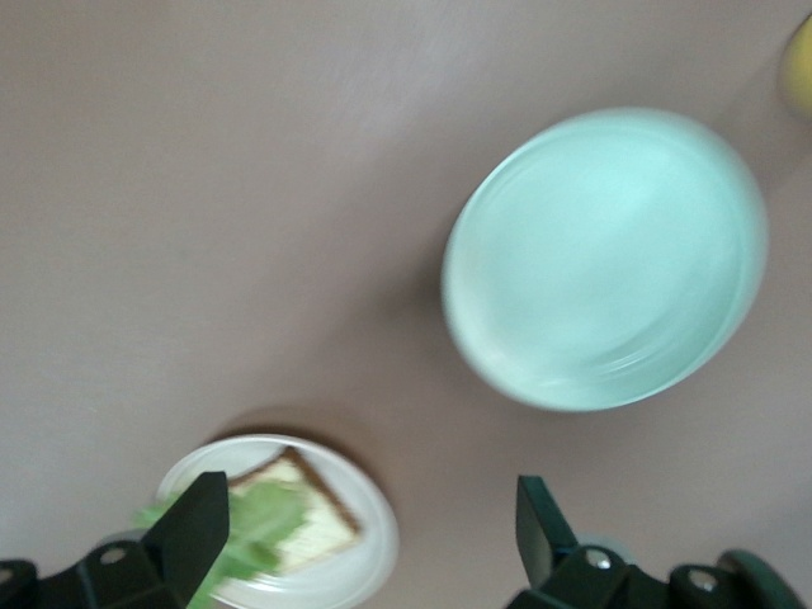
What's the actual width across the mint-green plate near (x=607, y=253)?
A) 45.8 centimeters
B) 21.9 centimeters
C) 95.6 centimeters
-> B
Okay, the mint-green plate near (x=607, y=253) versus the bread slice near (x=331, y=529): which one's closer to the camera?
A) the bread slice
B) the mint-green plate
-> B
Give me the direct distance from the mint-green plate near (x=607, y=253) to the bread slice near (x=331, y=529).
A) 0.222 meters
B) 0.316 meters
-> B
